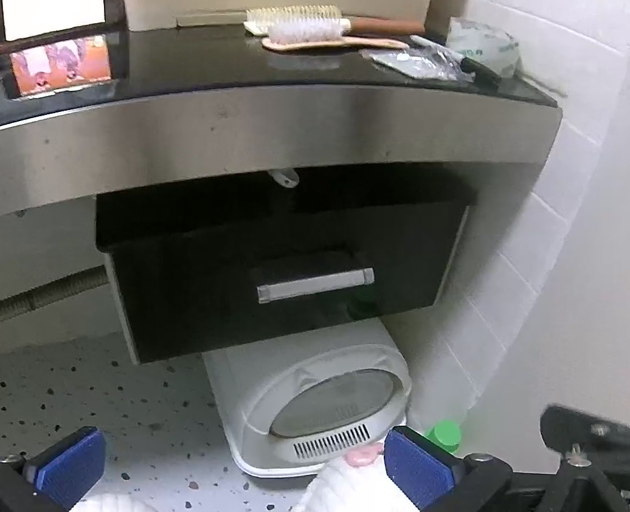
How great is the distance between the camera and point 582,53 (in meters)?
0.39

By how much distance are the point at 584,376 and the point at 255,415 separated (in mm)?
492

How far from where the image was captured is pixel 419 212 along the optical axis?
57.2 cm

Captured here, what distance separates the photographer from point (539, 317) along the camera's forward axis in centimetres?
52.4

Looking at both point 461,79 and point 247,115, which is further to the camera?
point 461,79

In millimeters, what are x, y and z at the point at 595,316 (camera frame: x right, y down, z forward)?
(319, 54, 437)

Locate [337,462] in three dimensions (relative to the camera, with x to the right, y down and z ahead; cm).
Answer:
(2.6, 19.2, 39.6)

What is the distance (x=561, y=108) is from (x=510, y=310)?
0.906 feet

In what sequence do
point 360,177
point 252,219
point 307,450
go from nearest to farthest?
point 252,219, point 360,177, point 307,450

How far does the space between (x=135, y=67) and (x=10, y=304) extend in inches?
21.98

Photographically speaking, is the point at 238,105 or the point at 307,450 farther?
the point at 307,450

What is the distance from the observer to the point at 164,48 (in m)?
0.38

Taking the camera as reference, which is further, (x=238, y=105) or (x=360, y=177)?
(x=360, y=177)

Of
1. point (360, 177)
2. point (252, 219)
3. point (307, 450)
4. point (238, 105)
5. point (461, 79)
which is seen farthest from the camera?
point (307, 450)

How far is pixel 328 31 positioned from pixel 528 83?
243mm

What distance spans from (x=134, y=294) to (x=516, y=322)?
19.11 inches

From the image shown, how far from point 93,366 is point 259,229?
2.505 feet

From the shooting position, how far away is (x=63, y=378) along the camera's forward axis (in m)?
0.96

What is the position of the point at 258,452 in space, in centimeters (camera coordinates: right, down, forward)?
(-9.3, 33.6, 72.6)

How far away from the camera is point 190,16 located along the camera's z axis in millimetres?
451

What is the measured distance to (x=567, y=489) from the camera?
7.8 centimetres

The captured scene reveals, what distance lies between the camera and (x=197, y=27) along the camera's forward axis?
463 mm

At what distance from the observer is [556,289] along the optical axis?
1.618 ft
